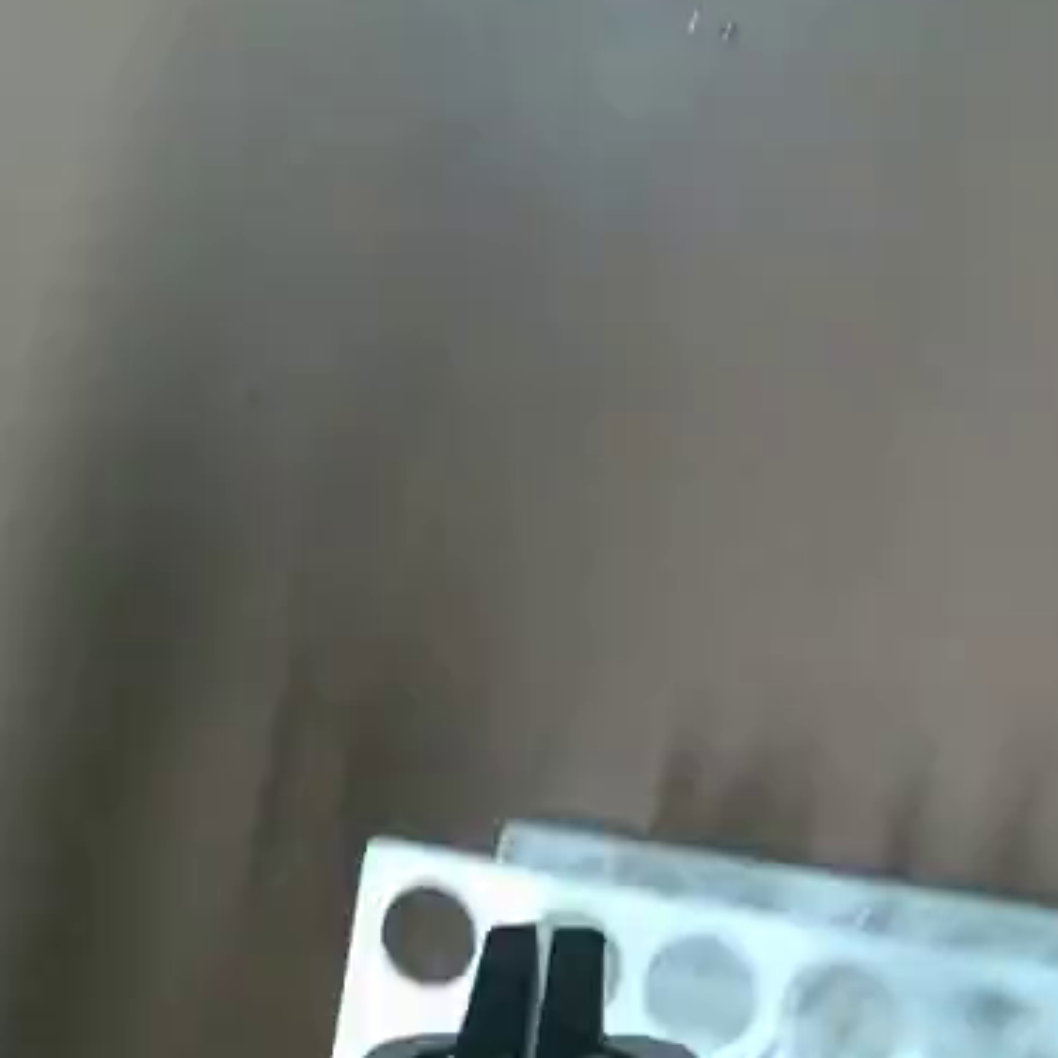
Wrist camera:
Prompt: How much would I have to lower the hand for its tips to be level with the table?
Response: 16.9cm

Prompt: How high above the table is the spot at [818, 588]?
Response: 0.0cm

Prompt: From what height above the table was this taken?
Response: 32.4cm

